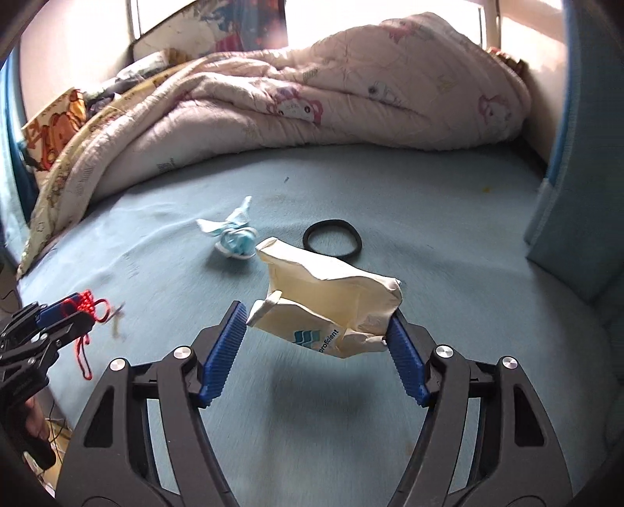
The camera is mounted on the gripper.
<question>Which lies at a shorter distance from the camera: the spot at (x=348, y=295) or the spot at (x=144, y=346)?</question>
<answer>spot at (x=348, y=295)</answer>
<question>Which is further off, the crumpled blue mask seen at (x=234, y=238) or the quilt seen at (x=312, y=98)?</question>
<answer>quilt</answer>
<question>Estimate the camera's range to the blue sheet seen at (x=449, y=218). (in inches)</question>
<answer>9.2</answer>
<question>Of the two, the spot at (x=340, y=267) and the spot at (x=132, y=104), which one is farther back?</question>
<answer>spot at (x=132, y=104)</answer>
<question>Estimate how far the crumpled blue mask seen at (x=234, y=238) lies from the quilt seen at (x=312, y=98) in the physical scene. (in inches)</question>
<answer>11.1</answer>
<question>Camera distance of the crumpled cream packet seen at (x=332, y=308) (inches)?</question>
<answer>4.5</answer>
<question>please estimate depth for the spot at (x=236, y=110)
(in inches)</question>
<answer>15.1</answer>
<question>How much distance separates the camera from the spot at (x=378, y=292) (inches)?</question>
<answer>4.1</answer>
